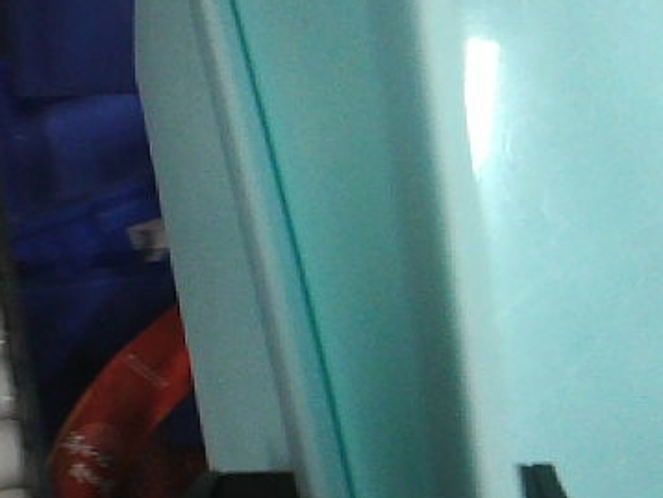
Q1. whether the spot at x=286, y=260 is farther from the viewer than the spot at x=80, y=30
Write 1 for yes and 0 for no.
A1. 0

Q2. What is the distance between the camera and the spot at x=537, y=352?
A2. Approx. 0.201 m

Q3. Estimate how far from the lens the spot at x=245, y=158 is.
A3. Approx. 0.099 m

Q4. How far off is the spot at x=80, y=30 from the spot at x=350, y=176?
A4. Approx. 0.587 m

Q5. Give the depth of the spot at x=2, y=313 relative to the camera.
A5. Approx. 0.482 m

